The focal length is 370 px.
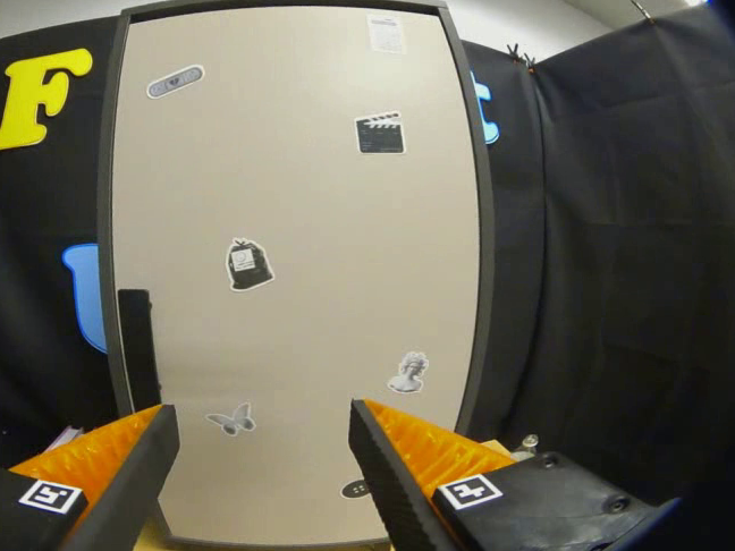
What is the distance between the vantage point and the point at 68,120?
0.555 meters

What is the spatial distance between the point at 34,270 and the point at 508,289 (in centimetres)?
122.7

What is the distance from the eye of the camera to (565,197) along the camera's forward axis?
3.302ft

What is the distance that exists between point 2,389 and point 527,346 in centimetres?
145.8

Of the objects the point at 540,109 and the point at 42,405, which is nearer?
the point at 42,405

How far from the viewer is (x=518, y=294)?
106.3 centimetres

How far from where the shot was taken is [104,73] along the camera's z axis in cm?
57.1

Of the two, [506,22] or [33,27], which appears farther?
[506,22]

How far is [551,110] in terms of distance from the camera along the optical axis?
39.49 inches

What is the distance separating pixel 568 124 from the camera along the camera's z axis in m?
0.947

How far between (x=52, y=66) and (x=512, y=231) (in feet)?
4.415

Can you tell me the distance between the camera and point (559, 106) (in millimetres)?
964

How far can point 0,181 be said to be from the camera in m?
0.499

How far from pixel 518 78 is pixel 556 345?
98.7 cm

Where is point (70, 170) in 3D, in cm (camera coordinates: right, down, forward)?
(-61.8, -25.7, 57.5)

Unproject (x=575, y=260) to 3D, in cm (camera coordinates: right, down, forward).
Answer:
(63.2, -3.7, 98.5)
